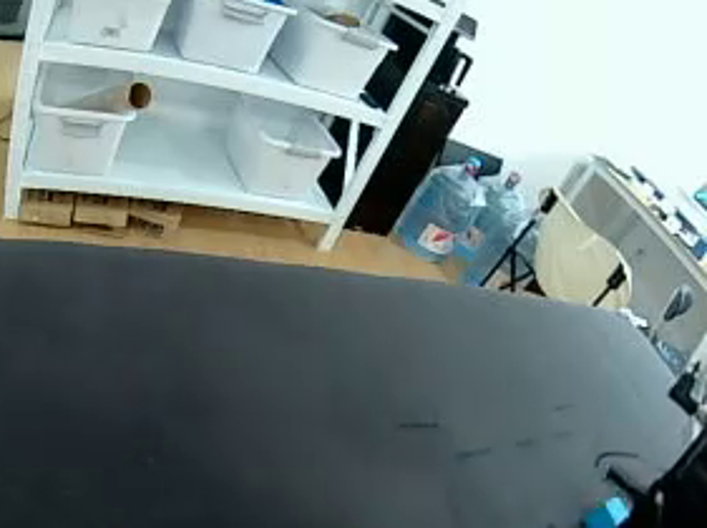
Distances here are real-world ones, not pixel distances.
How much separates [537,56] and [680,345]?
1.703 meters

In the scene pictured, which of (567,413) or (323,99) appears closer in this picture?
(567,413)

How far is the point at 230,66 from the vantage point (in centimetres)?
137.3

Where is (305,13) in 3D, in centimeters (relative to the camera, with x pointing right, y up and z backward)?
(-12.2, 73.6, -142.2)

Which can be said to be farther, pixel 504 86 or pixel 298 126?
pixel 504 86

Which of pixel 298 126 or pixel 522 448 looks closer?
pixel 522 448

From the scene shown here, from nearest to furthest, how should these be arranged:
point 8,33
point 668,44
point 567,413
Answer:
1. point 567,413
2. point 8,33
3. point 668,44

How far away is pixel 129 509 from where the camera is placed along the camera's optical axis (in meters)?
0.248

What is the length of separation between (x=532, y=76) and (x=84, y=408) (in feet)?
9.031

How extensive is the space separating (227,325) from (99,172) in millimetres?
1229

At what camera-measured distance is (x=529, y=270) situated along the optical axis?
1.975 m

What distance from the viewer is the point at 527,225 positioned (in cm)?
192.5

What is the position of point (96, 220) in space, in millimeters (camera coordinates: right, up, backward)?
(-770, 157, -1478)

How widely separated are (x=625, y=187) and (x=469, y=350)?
83.64 inches

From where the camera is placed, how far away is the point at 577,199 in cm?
308.4

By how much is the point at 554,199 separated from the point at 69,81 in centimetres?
158.4

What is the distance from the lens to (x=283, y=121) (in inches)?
69.63

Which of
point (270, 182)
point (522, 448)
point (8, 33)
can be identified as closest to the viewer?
point (522, 448)

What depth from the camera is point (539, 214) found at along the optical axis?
1801mm

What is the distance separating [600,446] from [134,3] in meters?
1.334

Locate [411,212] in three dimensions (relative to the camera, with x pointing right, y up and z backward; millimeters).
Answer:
(238, 216, -2179)

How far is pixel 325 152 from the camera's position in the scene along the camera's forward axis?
1.711m

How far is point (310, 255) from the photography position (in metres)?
1.888
